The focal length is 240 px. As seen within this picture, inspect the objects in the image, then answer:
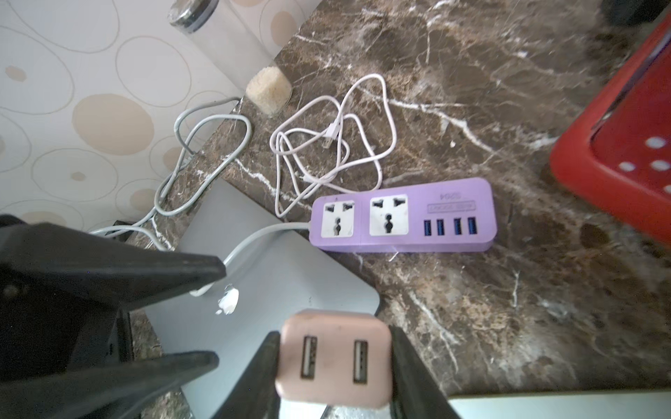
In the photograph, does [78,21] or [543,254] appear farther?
[78,21]

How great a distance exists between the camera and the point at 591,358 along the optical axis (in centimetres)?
14.9

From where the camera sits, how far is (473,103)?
0.237m

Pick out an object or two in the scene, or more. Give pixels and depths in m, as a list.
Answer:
- pink charger (331, 366): 0.080 m

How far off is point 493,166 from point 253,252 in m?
0.267

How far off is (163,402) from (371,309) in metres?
0.298

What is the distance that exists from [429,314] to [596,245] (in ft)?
0.406

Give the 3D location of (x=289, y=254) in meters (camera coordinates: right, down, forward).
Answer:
(-0.050, 0.048, 0.262)

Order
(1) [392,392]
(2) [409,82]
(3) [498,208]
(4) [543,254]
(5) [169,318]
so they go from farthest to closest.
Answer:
(5) [169,318]
(2) [409,82]
(3) [498,208]
(4) [543,254]
(1) [392,392]

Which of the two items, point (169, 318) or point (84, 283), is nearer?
point (84, 283)

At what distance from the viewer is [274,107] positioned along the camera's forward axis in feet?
1.198

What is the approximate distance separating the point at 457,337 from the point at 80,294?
0.242m

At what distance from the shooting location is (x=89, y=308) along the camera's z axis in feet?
0.420

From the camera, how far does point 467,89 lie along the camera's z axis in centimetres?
24.5

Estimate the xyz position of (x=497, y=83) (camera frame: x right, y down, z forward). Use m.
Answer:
(0.161, -0.114, 0.233)

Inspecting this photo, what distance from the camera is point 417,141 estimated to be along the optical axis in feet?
0.823

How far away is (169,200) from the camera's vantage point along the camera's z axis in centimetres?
43.7

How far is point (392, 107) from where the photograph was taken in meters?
0.279
